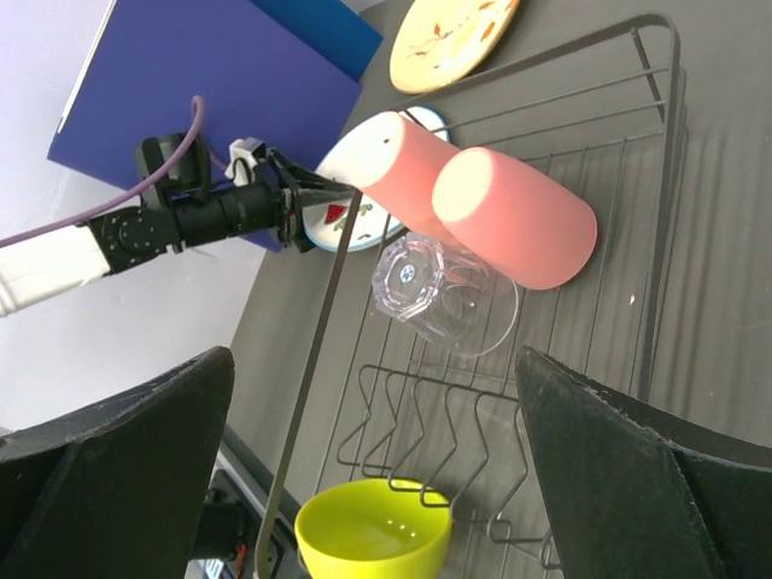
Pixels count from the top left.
In relation to the lime-yellow bowl at pixel (363, 530), is the pink cup at pixel (502, 208) right or left in the image? right
Tell me whether the pink cup at pixel (502, 208) has to head closer to the camera or farther from the camera to reach the rack at pixel (430, 416). farther
Based on the image, should the gripper go left or right to retreat from the rack at pixel (430, 416)? left
Down or up: in the picture, where is the lime-yellow bowl at pixel (363, 530) compared with the pink cup at pixel (502, 208)? down
Say whether the pink cup at pixel (502, 208) appears up or down from the rack at pixel (430, 416) in the image. up
